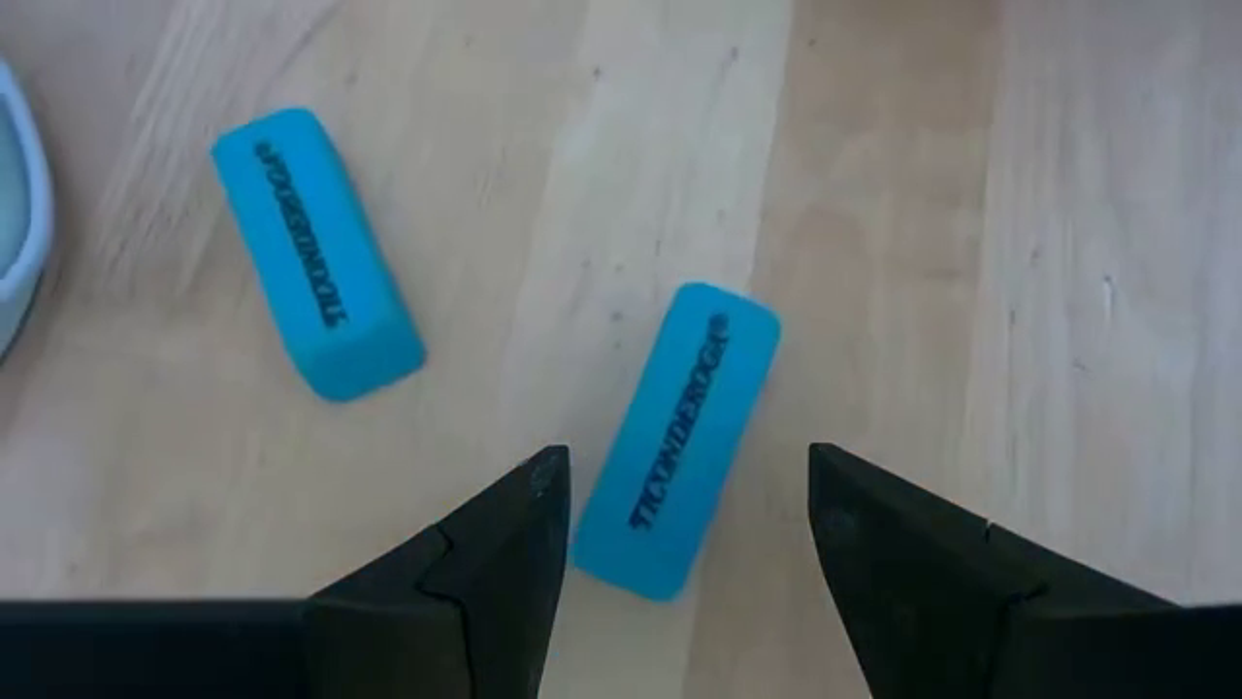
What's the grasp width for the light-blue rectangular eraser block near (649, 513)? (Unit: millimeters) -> 20 mm
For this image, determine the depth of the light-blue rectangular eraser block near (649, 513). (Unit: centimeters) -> 10.8 cm
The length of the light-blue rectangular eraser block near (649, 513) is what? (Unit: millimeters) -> 55 mm
